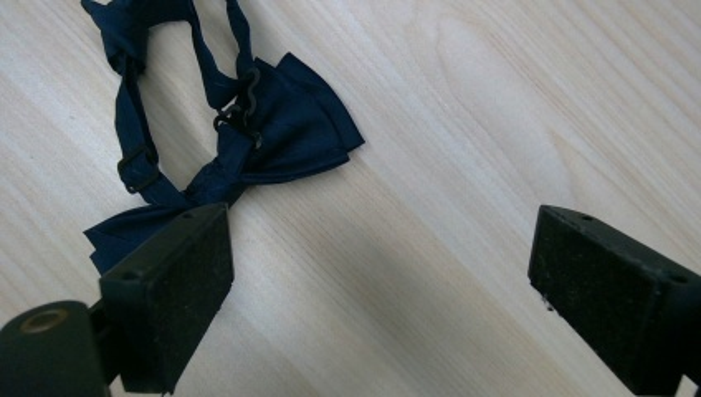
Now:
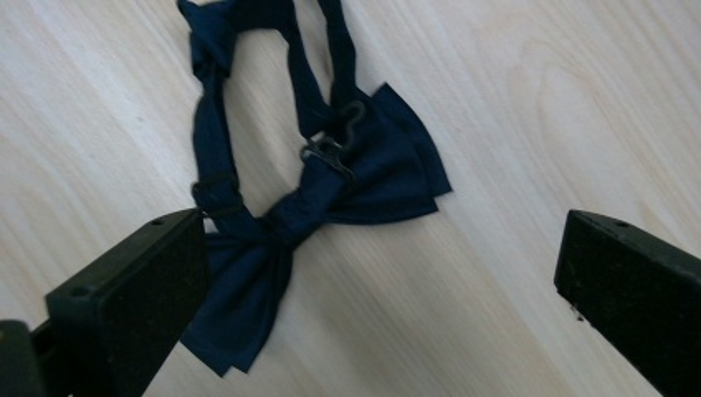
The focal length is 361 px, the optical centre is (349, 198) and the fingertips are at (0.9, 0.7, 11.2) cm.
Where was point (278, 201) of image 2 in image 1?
[200, 170]
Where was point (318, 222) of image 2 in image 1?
[236, 183]
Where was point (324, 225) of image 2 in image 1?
[250, 188]
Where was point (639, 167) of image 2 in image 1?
[543, 98]
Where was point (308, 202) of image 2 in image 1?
[224, 166]
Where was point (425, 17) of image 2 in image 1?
out of view
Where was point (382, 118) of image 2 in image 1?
[286, 82]
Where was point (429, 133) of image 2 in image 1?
[336, 92]
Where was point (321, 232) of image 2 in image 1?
[248, 195]
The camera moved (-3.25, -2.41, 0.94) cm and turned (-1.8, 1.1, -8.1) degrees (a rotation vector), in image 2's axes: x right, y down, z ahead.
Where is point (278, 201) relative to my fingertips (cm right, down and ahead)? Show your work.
Same point in image 1: (200, 170)
Lens distortion: small
With the camera's turn undone = (200, 170) rotated by (1.8, -1.1, 8.1) degrees = (198, 137)
Parallax in x = 198 − 278 = -80 px
Pixels from centre = 198 − 349 = -151 px
Depth = (focal length × move right − pixels from centre × move ahead) ÷ parallax = (361 × (-3.25) − (-151) × 0.94) ÷ (-80) = (-1173.25 − (-141.94)) ÷ (-80) = -1031.31 ÷ (-80) = 12.9 cm
Right of the camera = (x − centre x) × depth ÷ focal length = (278 − 349) × 12.9 ÷ 361 = -2.5 cm
Down from the camera = (y − centre y) × depth ÷ focal length = (201 − 198) × 12.9 ÷ 361 = 0.1 cm
Offset = (right, down, depth) − fingertips = (-2.5, 0.1, 12.9) − (0.9, 0.7, 11.2) = (-3.4, -0.6, 1.7) cm
Would the fingertips close on that exact spot? no
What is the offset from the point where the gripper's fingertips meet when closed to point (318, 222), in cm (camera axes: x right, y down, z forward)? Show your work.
Same point in image 1: (236, 183)
Lens distortion: small
With the camera's turn undone = (236, 183) rotated by (1.8, -1.1, 8.1) degrees = (232, 155)
Parallax in x = 232 − 318 = -86 px
Pixels from centre = 232 − 349 = -117 px
Depth = (focal length × move right − pixels from centre × move ahead) ÷ parallax = (361 × (-3.25) − (-117) × 0.94) ÷ (-86) = (-1173.25 − (-109.98)) ÷ (-86) = -1063.27 ÷ (-86) = 12.4 cm
Right of the camera = (x − centre x) × depth ÷ focal length = (318 − 349) × 12.4 ÷ 361 = -1.1 cm
Down from the camera = (y − centre y) × depth ÷ focal length = (222 − 198) × 12.4 ÷ 361 = 0.8 cm
Offset = (right, down, depth) − fingertips = (-1.1, 0.8, 12.4) − (0.9, 0.7, 11.2) = (-2.0, 0.1, 1.2) cm
Would the fingertips close on that exact spot? maybe
